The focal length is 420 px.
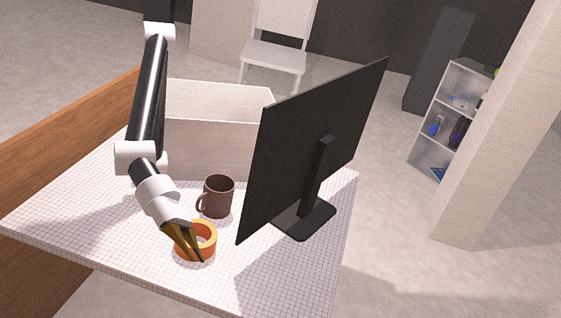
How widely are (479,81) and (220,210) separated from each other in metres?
2.144

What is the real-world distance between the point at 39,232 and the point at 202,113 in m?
0.643

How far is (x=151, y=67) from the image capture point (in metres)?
0.894

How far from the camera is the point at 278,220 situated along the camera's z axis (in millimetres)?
1241

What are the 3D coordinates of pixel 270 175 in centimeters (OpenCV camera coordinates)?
(-2.4, 4.0, 99.7)

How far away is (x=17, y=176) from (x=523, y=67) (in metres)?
1.895

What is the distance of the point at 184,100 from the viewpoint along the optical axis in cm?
144.1

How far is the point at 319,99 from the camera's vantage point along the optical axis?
101.5 centimetres

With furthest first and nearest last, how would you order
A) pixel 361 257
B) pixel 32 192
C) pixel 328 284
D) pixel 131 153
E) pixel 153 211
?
pixel 361 257 > pixel 32 192 > pixel 328 284 > pixel 131 153 > pixel 153 211

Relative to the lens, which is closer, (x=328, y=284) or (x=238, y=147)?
(x=328, y=284)

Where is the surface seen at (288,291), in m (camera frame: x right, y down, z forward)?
(0.019, 0.327, 1.050)

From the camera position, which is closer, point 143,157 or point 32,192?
point 143,157

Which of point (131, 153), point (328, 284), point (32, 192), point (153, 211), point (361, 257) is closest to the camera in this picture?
point (153, 211)

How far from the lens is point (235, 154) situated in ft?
4.285

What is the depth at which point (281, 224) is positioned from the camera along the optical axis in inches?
48.41

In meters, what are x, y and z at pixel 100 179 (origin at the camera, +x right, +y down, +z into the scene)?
(-0.528, 0.061, 1.242)

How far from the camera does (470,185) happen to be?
211.6 cm

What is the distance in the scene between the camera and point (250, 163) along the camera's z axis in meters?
1.338

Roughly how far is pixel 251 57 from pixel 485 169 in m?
1.550

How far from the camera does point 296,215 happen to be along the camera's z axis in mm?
1277

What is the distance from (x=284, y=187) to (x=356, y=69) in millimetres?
363

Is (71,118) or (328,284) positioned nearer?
(328,284)

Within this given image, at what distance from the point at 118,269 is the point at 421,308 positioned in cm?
142.6
